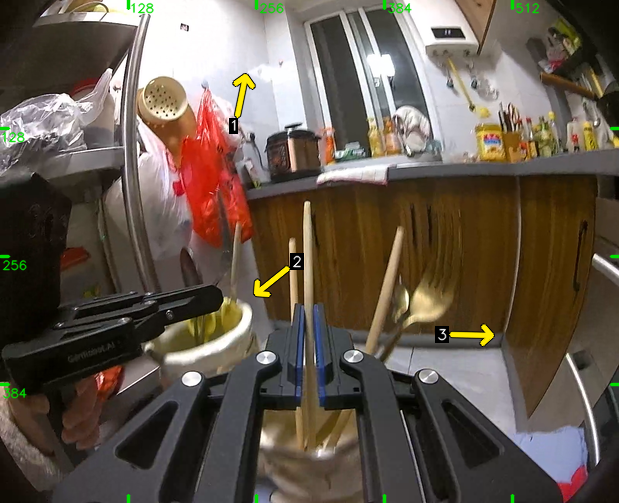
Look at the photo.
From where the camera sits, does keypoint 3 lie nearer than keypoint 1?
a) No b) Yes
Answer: b
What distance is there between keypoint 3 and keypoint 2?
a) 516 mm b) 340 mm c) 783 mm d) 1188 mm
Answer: d
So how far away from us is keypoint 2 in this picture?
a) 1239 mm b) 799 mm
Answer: a
